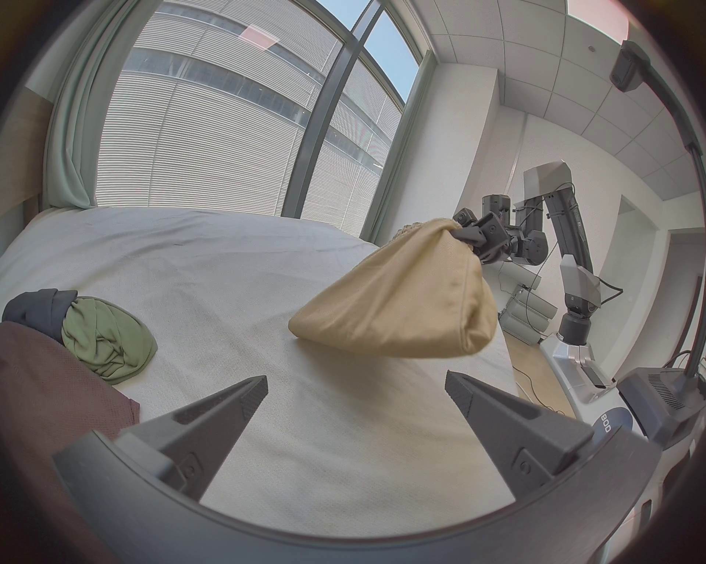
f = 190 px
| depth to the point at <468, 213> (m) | 0.282 |
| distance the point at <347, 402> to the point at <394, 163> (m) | 2.177 |
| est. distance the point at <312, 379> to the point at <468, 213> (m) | 0.349 |
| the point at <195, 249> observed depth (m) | 0.405 |
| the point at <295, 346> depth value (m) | 0.264 |
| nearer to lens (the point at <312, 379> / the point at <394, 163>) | point at <312, 379> |
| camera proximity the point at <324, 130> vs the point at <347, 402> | point at <347, 402> |
